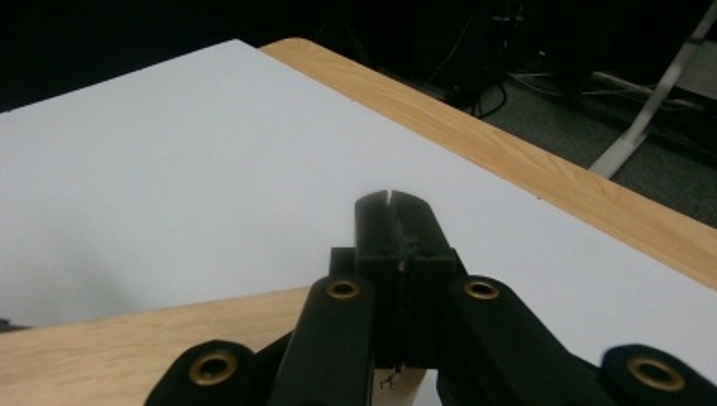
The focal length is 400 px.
1. depth check: point x=133, y=322 beyond point x=704, y=146? Answer yes or no.
no
2. depth check: point x=302, y=111 beyond point x=246, y=207? Answer yes or no.
yes
3. depth check: point x=289, y=61 beyond point x=60, y=196? Answer yes or no.
yes
4. Tell me the distance from the camera to point x=559, y=67. In mm, please. Digits only.
1702
